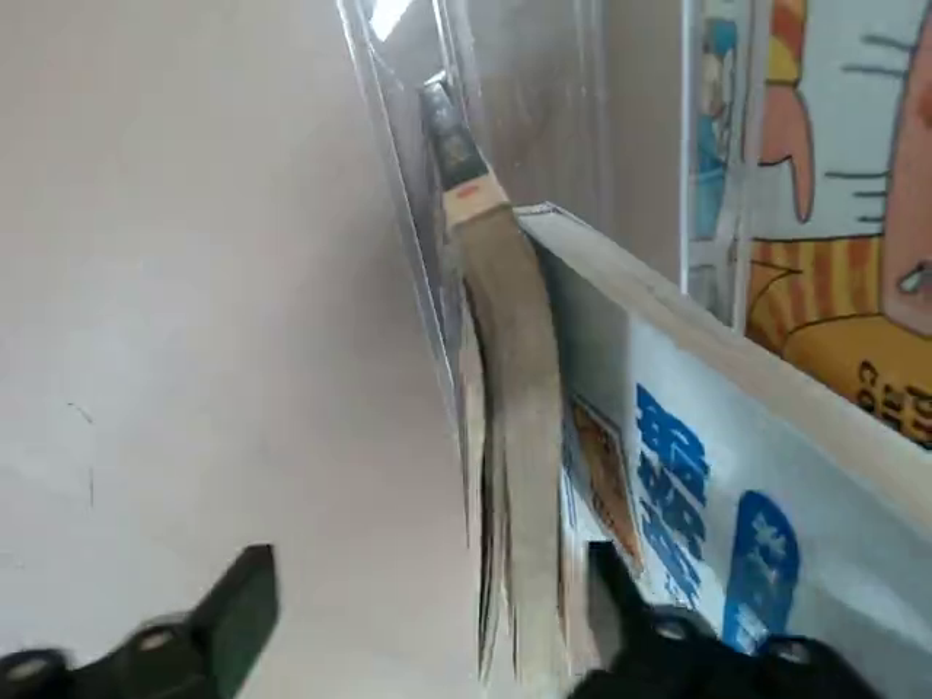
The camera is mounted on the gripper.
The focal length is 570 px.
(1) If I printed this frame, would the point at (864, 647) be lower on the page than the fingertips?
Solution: Yes.
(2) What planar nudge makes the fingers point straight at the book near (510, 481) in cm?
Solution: That's 2.0 cm right and 2.0 cm up.
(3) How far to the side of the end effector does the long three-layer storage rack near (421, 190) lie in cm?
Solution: Around 1.7 cm left.
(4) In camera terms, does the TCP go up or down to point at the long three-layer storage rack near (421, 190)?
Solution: Direction: up.
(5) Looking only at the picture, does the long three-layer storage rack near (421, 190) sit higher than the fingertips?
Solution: Yes.
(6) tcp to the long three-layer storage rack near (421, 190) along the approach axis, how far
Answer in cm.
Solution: 16.8 cm forward.
